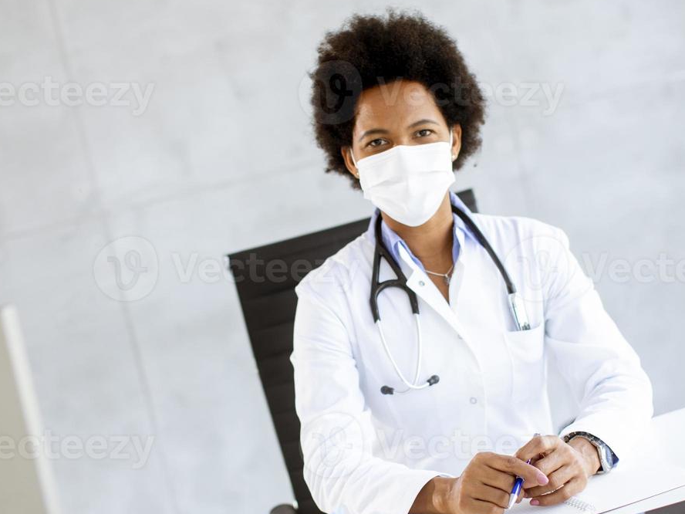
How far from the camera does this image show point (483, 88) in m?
3.29

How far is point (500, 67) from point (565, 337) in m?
1.64

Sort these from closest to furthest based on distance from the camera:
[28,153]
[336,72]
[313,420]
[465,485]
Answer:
[465,485] → [313,420] → [336,72] → [28,153]

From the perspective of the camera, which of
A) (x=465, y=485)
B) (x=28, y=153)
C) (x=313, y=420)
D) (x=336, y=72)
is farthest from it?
(x=28, y=153)

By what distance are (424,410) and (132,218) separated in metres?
1.65

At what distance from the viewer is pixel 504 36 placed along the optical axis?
130 inches

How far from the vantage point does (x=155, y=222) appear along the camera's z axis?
3189 millimetres

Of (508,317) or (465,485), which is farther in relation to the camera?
(508,317)

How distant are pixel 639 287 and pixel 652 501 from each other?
84.0 inches

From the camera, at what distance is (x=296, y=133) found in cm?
323

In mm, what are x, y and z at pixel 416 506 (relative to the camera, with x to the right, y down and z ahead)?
(121, 411, 1473)

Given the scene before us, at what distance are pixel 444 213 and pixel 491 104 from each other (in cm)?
140

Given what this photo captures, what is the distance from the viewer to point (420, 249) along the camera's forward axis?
2016mm

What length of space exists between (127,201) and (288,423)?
136 cm

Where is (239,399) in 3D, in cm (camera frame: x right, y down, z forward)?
(-37, 51, 323)

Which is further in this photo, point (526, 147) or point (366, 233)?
point (526, 147)

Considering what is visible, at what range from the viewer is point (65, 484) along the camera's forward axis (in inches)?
126

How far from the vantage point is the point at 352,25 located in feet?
7.19

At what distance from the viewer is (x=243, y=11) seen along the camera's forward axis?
321 centimetres

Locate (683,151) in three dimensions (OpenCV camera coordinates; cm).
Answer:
(128, -40, 338)

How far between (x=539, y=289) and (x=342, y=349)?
1.47ft

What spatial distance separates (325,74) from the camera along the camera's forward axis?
2.12 m

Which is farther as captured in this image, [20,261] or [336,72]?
[20,261]
